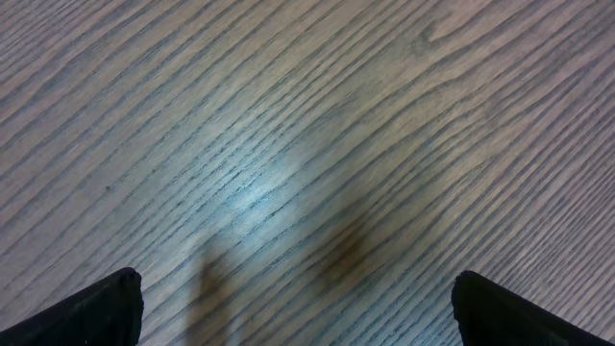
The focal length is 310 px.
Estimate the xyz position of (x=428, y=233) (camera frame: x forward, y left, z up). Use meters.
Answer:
(0.150, -0.059, -0.030)

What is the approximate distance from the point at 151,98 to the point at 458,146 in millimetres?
158

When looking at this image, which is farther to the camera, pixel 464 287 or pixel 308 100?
pixel 308 100

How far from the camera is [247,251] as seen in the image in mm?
148

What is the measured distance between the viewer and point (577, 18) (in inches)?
6.54

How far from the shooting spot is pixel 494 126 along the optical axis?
0.157 meters

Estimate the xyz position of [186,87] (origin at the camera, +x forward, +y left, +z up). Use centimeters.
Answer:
(16.0, 6.0, 4.3)

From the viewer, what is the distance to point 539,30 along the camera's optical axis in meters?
0.165

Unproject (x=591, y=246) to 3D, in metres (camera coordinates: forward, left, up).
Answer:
(0.149, -0.138, -0.036)

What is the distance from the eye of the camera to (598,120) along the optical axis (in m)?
0.158

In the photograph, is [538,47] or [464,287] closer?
[464,287]

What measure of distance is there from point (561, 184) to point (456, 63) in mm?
79

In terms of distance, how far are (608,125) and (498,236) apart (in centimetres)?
8.3

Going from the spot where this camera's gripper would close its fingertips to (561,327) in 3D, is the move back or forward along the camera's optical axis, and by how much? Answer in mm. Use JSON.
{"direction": "back", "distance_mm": 34}

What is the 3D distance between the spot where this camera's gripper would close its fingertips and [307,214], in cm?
5.8

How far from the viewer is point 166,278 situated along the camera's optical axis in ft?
0.479

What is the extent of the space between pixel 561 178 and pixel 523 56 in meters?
0.066

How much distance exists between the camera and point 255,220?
0.150 m

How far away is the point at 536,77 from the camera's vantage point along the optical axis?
0.161 meters

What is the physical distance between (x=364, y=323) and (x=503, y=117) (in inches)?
4.85

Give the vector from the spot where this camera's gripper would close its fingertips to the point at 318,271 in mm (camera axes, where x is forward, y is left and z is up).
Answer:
(52, -7, -12)

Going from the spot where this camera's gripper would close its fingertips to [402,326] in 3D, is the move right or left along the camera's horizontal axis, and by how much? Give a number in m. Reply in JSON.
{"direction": "right", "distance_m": 0.045}

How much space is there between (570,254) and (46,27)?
290 millimetres

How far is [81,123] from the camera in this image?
15.7 centimetres
